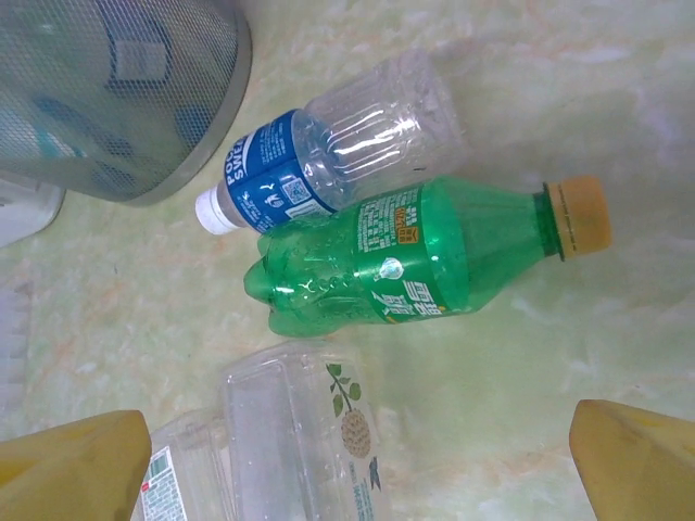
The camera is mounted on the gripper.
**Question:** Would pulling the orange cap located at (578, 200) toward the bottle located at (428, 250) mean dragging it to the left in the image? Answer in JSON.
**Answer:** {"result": "yes"}

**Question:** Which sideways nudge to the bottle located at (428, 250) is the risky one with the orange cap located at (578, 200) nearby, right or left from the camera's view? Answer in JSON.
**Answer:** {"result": "right"}

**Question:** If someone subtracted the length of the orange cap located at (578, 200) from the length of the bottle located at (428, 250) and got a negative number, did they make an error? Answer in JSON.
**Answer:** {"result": "yes"}

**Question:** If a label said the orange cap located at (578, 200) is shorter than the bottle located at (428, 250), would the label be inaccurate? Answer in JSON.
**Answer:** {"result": "no"}

